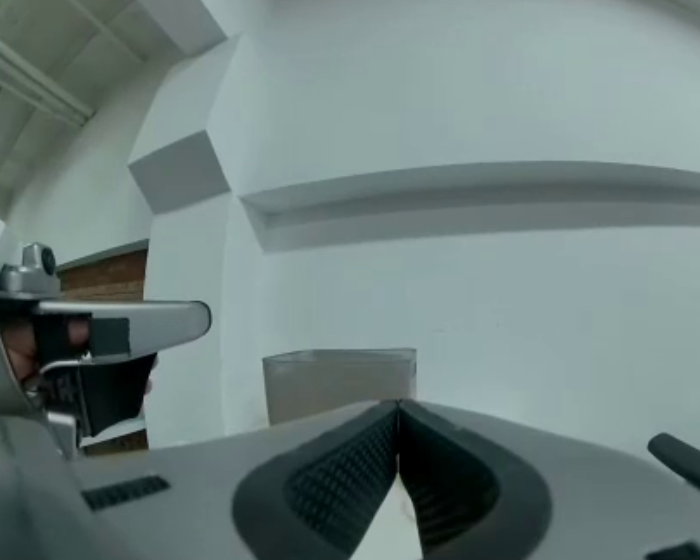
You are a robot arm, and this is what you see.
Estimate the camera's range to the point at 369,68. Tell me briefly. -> Roughly 767 millimetres from the viewpoint.
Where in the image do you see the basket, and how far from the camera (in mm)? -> 337,381, 529 millimetres
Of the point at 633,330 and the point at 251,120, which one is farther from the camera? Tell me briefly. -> The point at 251,120 is farther.
